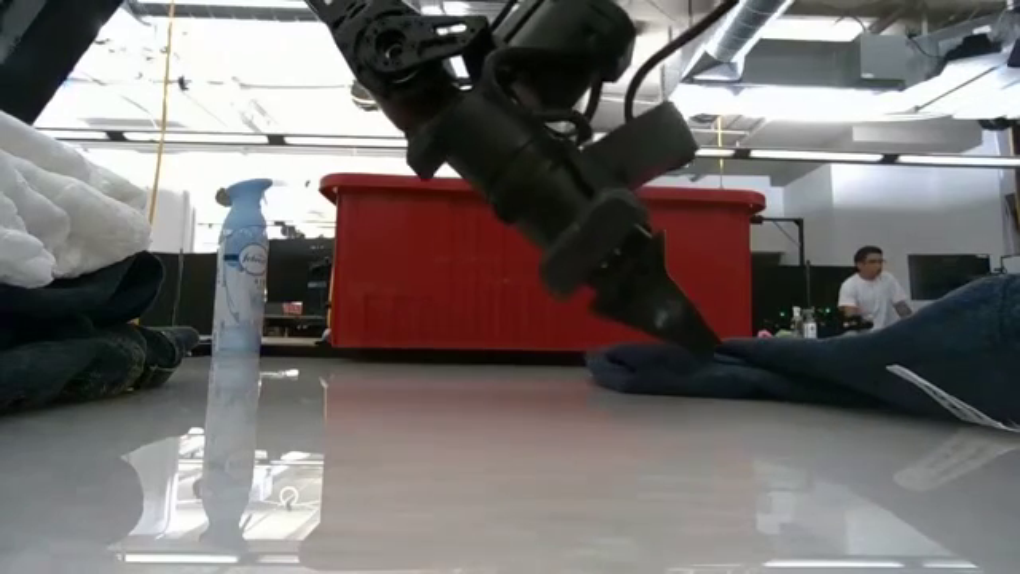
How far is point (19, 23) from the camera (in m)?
0.353
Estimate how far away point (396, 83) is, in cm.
31.1
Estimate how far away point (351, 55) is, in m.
0.312
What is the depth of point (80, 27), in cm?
38.0
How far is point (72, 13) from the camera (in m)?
0.370
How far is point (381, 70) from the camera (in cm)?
30.9
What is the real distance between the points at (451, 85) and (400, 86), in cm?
4.5
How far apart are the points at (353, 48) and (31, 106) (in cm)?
26.8
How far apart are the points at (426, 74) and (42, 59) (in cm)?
29.3
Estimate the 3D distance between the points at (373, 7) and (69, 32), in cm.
24.5
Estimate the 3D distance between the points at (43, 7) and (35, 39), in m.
0.023
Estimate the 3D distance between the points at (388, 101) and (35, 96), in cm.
28.0
